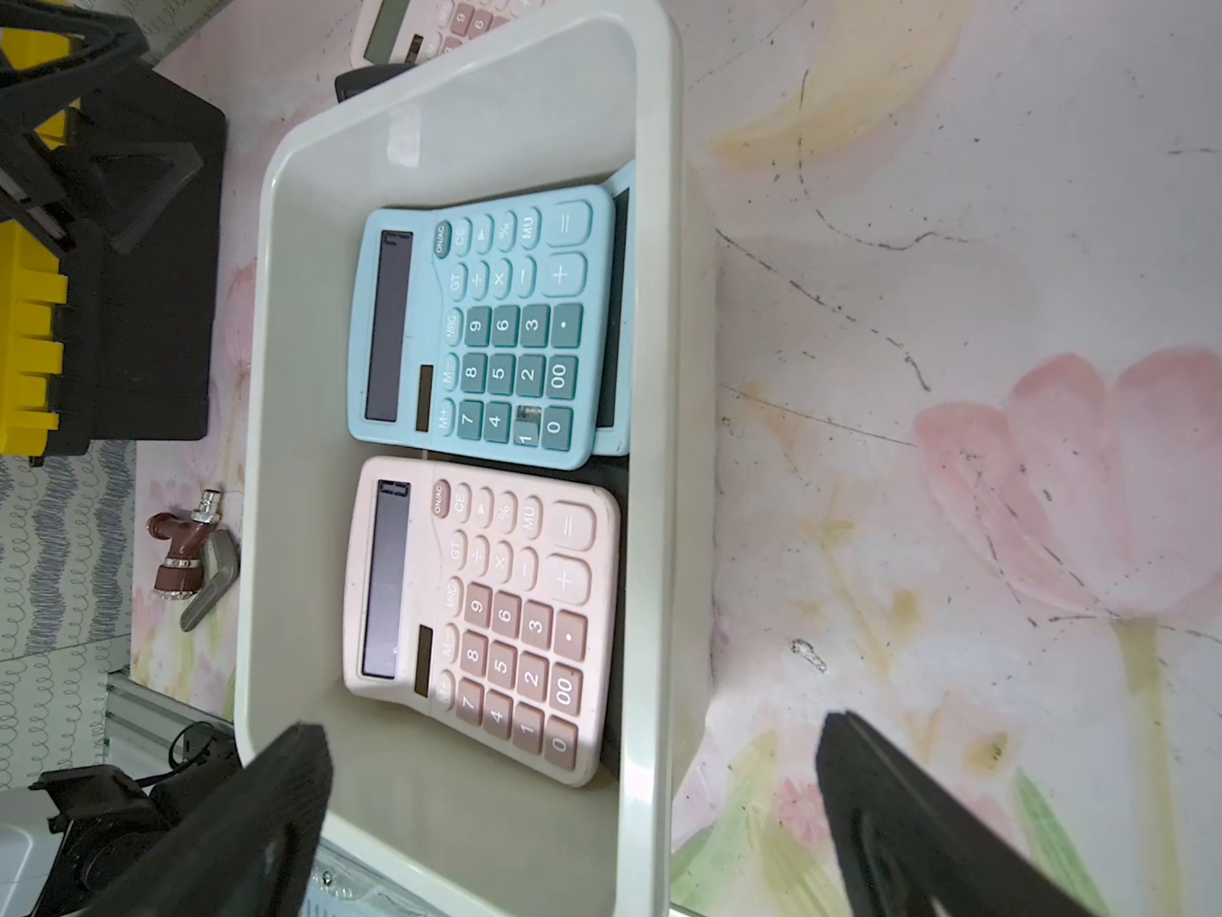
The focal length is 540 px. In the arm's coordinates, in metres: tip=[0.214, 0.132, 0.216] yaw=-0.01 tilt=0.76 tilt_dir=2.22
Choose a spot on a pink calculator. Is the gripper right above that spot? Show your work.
Pink calculator: at (482, 554)
Spot straight below the gripper: (778, 592)
Gap right in the image ≈ -0.118 m
Gap up in the image ≈ 0.019 m
Image right, in the arm's axes = (cos(yaw), sin(yaw)) = (cos(-0.01), sin(-0.01)) = (1.000, -0.010)
Image up, in the arm's axes = (-sin(yaw), cos(yaw)) = (0.010, 1.000)
Move = gap right × image right + gap up × image up = -0.118 × (1.000, -0.010) + 0.019 × (0.010, 1.000) = (-0.118, 0.020) m
Target = tip + move = (0.214, 0.132) + (-0.118, 0.020) = (0.096, 0.152) m
Length of the move = √((-0.118)² + 0.020²) = 0.120 m
Lined up (within 0.02 m)? 0.120 ≥ 0.02, so no
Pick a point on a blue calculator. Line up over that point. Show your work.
Blue calculator: at (476, 347)
Spot straight below the gripper: (778, 592)
Gap right in the image ≈ -0.122 m
Gap up in the image ≈ 0.113 m
Image right, in the arm's axes = (cos(yaw), sin(yaw)) = (cos(-0.01), sin(-0.01)) = (1.000, -0.010)
Image up, in the arm's axes = (-sin(yaw), cos(yaw)) = (0.010, 1.000)
Move = gap right × image right + gap up × image up = -0.122 × (1.000, -0.010) + 0.113 × (0.010, 1.000) = (-0.121, 0.114) m
Target = tip + move = (0.214, 0.132) + (-0.121, 0.114) = (0.093, 0.246) m
Length of the move = √((-0.121)² + 0.114²) = 0.166 m
Already lined up (within 0.02 m)? 0.166 ≥ 0.02, so no
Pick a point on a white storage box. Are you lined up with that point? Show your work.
White storage box: at (556, 97)
Spot straight below the gripper: (778, 592)
Gap right in the image ≈ -0.053 m
Gap up in the image ≈ 0.187 m
Image right, in the arm's axes = (cos(yaw), sin(yaw)) = (cos(-0.01), sin(-0.01)) = (1.000, -0.010)
Image up, in the arm's axes = (-sin(yaw), cos(yaw)) = (0.010, 1.000)
Move = gap right × image right + gap up × image up = -0.053 × (1.000, -0.010) + 0.187 × (0.010, 1.000) = (-0.051, 0.188) m
Target = tip + move = (0.214, 0.132) + (-0.051, 0.188) = (0.163, 0.320) m
Length of the move = √((-0.051)² + 0.188²) = 0.195 m
Lined up (within 0.02 m)? 0.195 ≥ 0.02, so no
